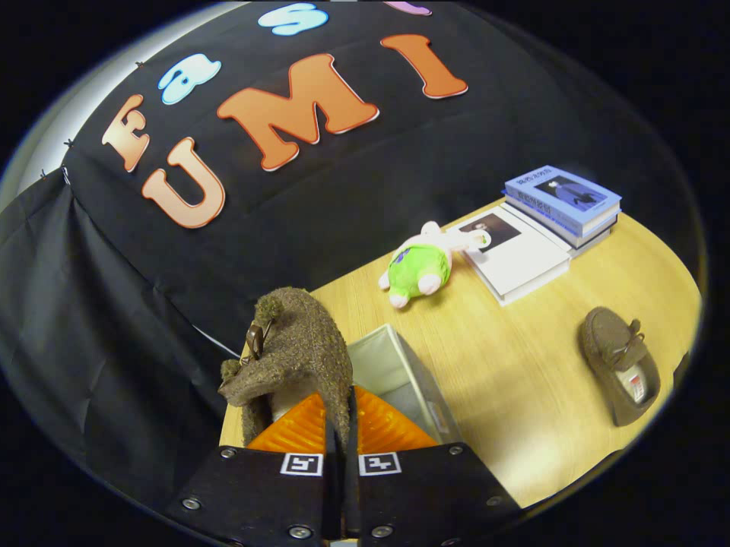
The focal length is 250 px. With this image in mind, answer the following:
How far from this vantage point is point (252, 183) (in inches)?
25.09

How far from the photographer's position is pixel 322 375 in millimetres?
125

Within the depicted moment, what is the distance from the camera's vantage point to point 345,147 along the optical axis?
1.964 feet

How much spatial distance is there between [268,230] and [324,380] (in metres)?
0.712

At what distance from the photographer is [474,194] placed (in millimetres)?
701

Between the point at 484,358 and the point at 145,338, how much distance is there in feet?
3.546

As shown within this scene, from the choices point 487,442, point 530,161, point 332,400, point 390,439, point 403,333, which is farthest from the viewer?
point 530,161

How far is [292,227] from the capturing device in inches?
29.08

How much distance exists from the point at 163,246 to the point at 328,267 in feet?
2.163

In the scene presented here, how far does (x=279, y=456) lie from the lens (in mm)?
59

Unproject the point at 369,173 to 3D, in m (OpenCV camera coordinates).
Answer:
(0.017, -0.323, 0.651)

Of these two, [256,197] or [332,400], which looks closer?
[332,400]

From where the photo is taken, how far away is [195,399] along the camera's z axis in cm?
70.2

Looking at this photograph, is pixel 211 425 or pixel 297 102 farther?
pixel 211 425

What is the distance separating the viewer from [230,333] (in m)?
1.020

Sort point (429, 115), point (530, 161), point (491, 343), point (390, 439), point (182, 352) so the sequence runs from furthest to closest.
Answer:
point (182, 352), point (530, 161), point (429, 115), point (491, 343), point (390, 439)

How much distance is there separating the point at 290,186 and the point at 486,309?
61.4 cm

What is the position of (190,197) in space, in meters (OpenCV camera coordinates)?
(-0.558, -0.294, 0.632)

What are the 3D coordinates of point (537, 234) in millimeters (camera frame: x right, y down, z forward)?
(366, -98, 430)

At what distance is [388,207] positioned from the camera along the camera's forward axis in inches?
28.33

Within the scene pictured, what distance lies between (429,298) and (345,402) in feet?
1.357

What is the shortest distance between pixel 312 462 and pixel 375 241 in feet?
2.473

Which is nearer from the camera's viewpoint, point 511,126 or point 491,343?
point 491,343
